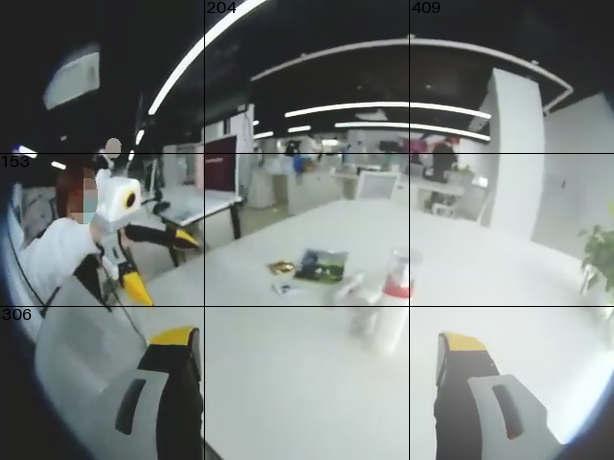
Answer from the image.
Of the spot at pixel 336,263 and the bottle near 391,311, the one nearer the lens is the bottle near 391,311.
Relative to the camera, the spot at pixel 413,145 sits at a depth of 4.02 m.
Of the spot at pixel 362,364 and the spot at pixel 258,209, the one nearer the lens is the spot at pixel 362,364.
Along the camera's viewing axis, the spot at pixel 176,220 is 0.53 m out.
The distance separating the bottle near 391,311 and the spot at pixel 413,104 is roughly 4.90 m.
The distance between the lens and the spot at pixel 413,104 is 3.44 m.
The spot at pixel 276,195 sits 3.75 m from the camera.
